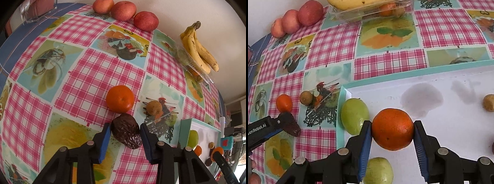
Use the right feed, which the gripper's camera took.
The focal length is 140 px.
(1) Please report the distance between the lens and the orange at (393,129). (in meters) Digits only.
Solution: 0.105
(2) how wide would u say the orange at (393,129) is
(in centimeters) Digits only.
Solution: 3.4
